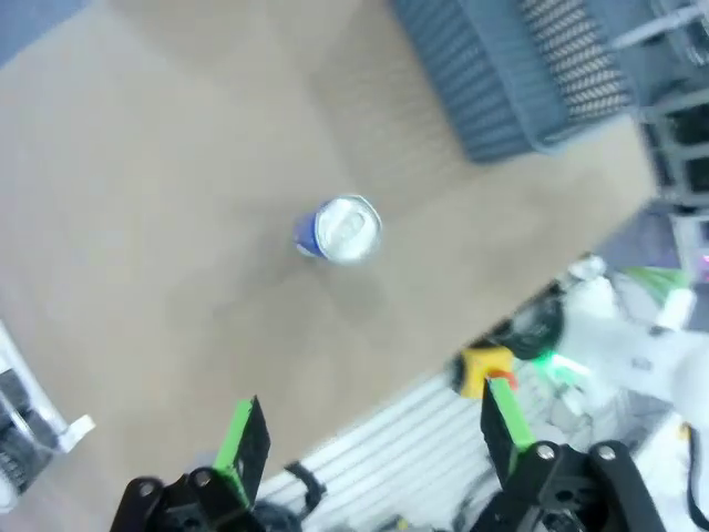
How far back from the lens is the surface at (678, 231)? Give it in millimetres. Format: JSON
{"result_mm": 2052}
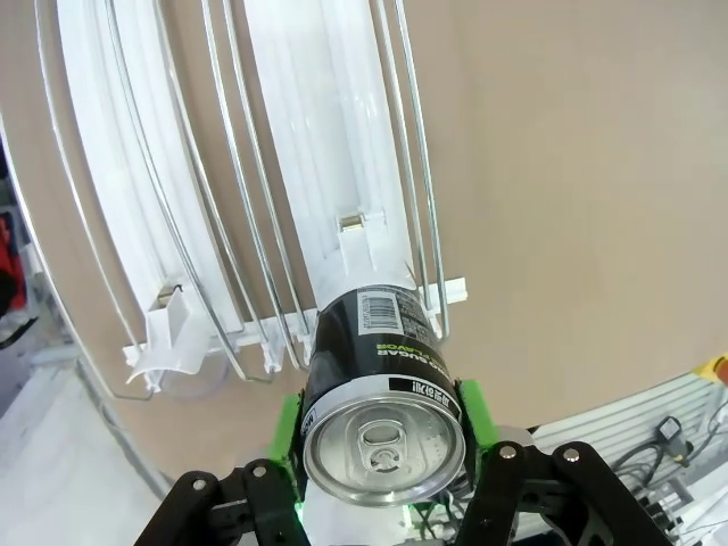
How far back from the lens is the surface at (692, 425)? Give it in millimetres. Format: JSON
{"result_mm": 633}
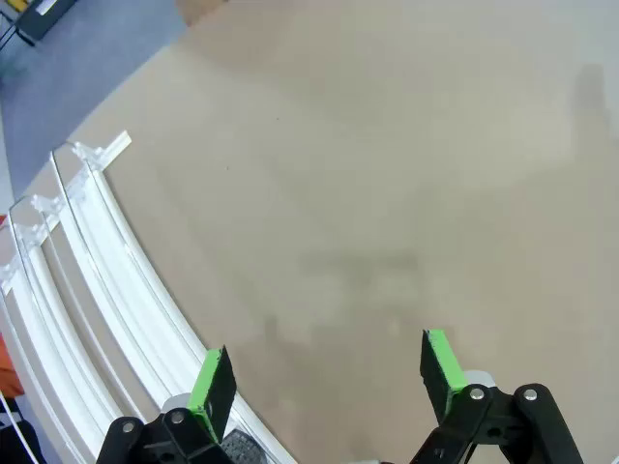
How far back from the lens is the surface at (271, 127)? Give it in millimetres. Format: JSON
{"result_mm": 268}
